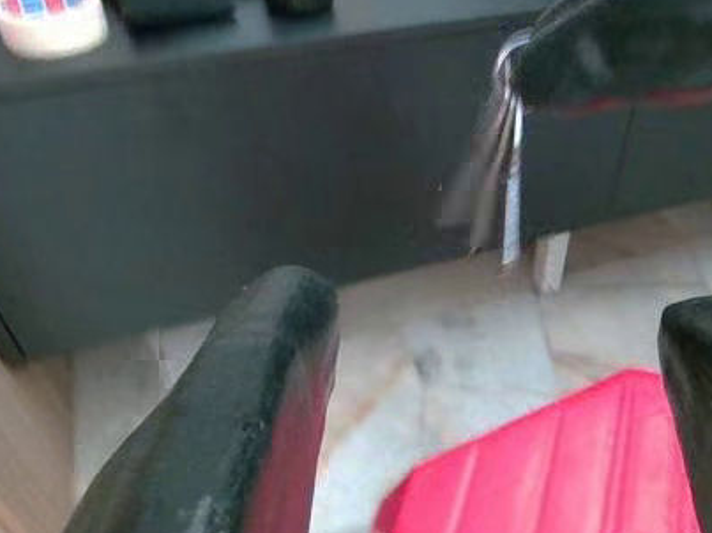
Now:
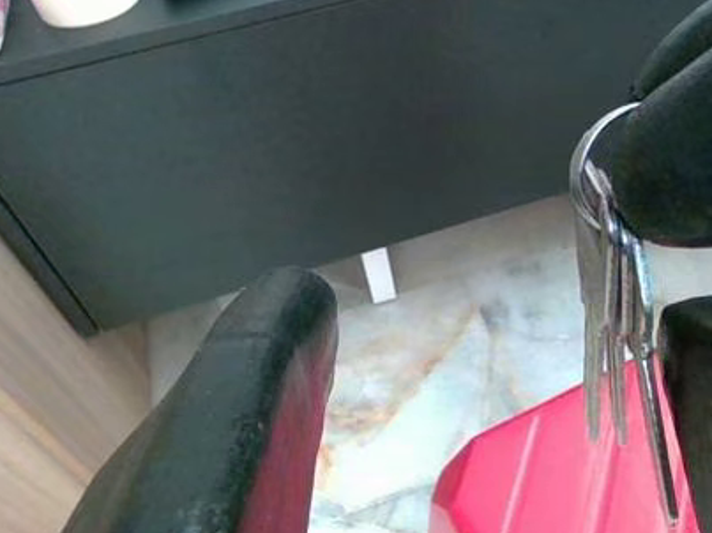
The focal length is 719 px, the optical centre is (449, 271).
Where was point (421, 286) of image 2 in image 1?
[357, 334]
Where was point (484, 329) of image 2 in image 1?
[417, 378]
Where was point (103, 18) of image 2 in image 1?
[68, 52]
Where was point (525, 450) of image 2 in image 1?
[464, 478]
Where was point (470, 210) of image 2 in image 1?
[410, 261]
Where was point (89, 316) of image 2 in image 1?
[18, 346]
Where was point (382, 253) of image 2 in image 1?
hidden
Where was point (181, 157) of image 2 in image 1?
[132, 192]
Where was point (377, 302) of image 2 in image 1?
hidden
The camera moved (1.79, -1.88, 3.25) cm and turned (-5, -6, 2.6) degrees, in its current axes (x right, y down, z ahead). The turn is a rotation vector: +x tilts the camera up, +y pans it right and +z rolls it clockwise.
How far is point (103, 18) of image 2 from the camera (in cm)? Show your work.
In image 1: (68, 52)
Lens distortion: small
Corrected for the turn = (68, 52) rotated by (5, 6, -2.6) degrees = (140, 10)
Disparity in x = 140 - 103 = 37 px
Pixels from centre = 140 - 449 = -309 px
Depth = (focal length * move right - pixels from centre * move ahead) / disparity = (719 * 1.79 - (-309) * 3.25) / 37 = (1287.01 - (-1004.25)) / 37 = 2291.26 / 37 = 61.9 cm
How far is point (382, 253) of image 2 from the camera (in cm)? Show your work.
In image 1: hidden, so can't triangulate
Depth: about 103.1 cm
